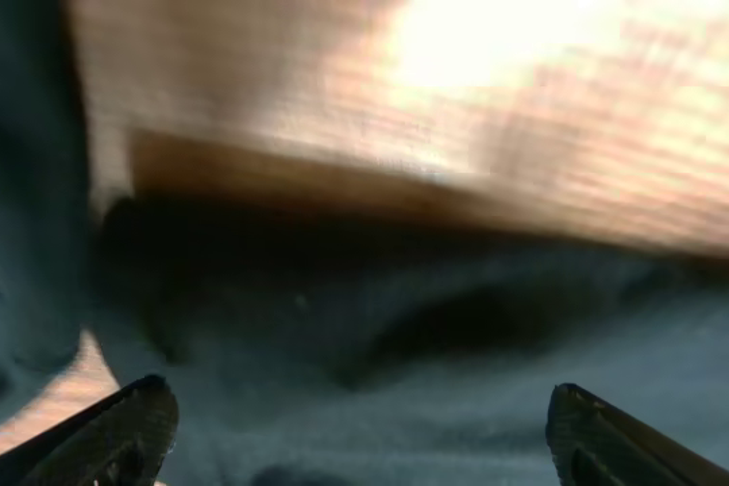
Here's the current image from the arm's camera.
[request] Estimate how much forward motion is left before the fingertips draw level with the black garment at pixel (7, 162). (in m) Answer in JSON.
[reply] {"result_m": 0.025}
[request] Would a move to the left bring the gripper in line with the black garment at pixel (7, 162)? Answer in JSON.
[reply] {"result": true}
